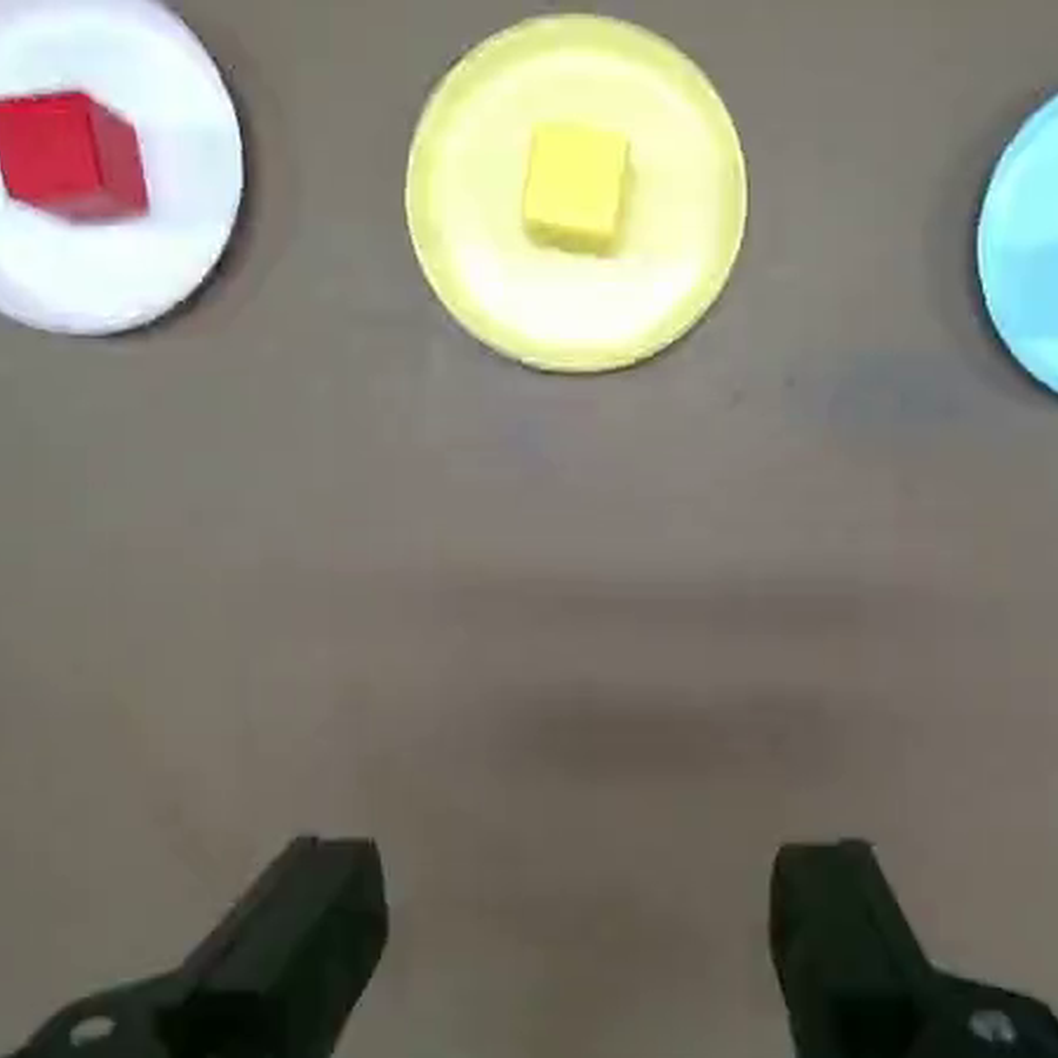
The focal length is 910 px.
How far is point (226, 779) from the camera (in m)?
0.558
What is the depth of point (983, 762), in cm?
56.4
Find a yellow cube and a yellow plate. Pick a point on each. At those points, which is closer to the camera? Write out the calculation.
Yellow cube: pixel (579, 163), depth ≈ 45.5 cm
Yellow plate: pixel (558, 311), depth ≈ 51.1 cm
Compare the depths: 45.5 < 51.1
Closer: yellow cube
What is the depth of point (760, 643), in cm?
55.0
